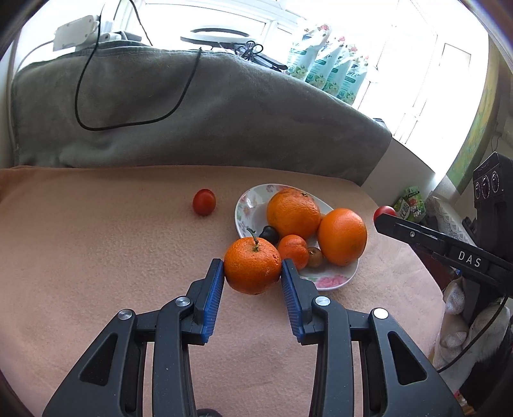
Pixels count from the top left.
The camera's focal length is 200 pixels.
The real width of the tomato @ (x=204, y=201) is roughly 1.2 inches.
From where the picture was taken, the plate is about 8.2 inches away.
